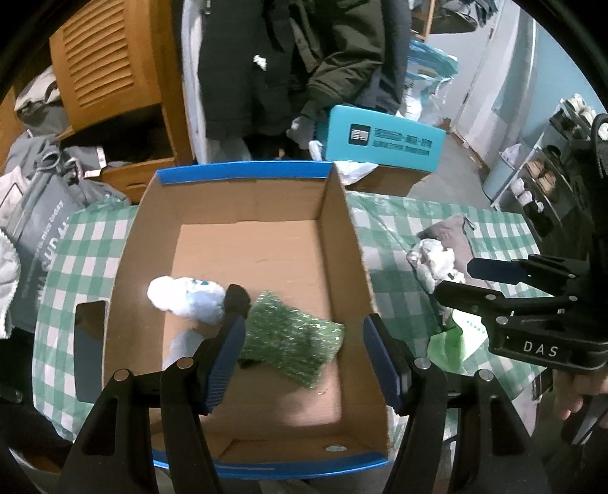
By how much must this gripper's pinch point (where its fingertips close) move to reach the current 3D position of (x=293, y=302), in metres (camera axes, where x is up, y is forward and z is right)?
(-0.024, 0.157, -0.011)

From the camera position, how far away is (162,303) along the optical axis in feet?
0.724

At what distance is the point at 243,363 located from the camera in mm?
237

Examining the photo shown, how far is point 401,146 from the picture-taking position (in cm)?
51.4

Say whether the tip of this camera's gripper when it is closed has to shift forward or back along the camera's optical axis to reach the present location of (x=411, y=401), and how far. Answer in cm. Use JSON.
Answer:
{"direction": "back", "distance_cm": 7.0}

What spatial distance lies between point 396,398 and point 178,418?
0.228 feet

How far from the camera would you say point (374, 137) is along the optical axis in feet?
1.608

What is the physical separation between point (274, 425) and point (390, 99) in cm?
67.6

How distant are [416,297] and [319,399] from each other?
0.198 metres

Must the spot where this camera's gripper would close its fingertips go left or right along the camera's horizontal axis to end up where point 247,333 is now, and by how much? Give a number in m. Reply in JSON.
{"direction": "left", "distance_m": 0.051}

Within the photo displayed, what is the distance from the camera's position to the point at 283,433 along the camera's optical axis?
0.204 meters

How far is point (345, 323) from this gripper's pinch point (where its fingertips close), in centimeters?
12.0

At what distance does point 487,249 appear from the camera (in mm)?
387

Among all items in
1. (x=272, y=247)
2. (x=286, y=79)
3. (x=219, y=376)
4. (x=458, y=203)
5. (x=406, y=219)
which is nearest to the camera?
(x=219, y=376)

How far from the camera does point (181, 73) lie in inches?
18.31

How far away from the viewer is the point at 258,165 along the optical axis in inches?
9.99

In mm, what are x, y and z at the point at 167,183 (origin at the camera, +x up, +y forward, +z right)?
(94, 256, -175)

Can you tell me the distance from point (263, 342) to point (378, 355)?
0.484 ft

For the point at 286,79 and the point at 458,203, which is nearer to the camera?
the point at 286,79

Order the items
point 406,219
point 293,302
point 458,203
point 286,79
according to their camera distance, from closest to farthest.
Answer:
point 293,302 < point 406,219 < point 286,79 < point 458,203

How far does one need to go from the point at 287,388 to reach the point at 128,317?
187mm

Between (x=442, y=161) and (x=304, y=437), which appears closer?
(x=304, y=437)

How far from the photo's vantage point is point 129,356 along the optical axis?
0.166m

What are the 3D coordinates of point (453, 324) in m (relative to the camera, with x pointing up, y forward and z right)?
(-0.098, 0.271, 0.215)

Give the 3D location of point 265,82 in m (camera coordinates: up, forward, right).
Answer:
(0.405, 0.429, -0.087)

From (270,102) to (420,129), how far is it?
1.269 ft

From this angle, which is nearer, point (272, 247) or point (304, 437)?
point (304, 437)
